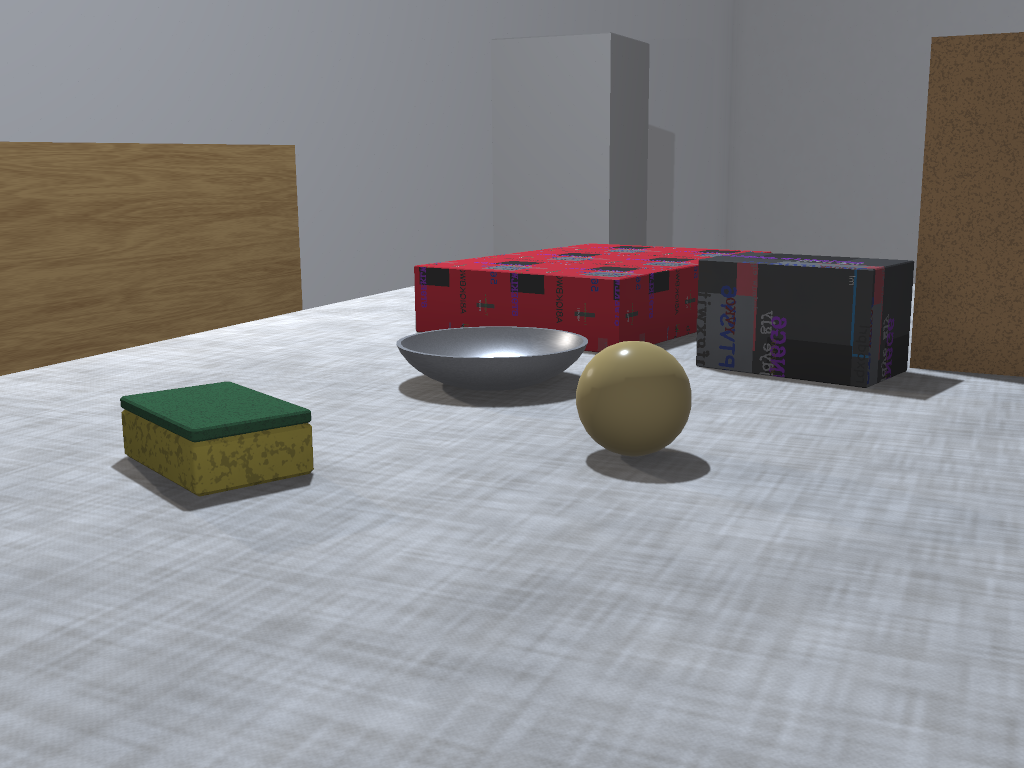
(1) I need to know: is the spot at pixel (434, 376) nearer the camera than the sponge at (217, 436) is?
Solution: No
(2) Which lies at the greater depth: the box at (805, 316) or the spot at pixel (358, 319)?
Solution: spot at pixel (358, 319)
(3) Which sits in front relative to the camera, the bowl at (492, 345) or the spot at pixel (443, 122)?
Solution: bowl at (492, 345)
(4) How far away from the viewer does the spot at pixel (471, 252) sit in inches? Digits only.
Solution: 172
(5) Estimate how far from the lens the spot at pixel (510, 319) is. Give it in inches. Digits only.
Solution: 34
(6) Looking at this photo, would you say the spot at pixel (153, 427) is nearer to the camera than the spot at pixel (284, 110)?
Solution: Yes
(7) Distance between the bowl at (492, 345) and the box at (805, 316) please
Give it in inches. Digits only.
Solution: 8
